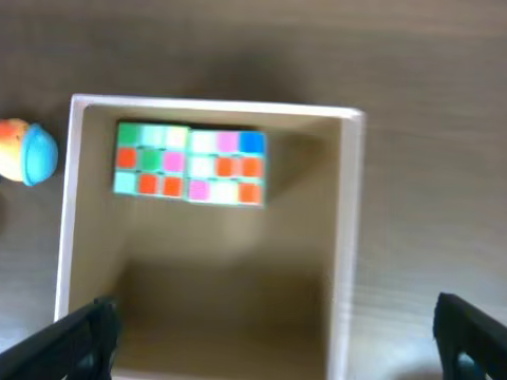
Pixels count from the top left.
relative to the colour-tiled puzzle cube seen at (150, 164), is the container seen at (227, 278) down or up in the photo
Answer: Down.
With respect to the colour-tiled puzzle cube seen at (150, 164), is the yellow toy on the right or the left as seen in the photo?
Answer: Left.
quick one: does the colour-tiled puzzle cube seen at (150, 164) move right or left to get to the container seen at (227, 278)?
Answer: Right.
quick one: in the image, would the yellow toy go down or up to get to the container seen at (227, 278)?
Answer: Down.
